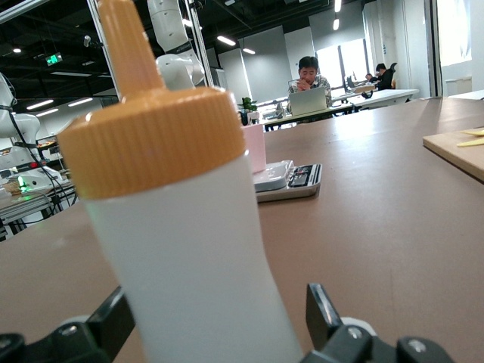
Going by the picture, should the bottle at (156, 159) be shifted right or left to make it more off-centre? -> Left
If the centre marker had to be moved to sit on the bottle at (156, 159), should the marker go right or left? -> Left
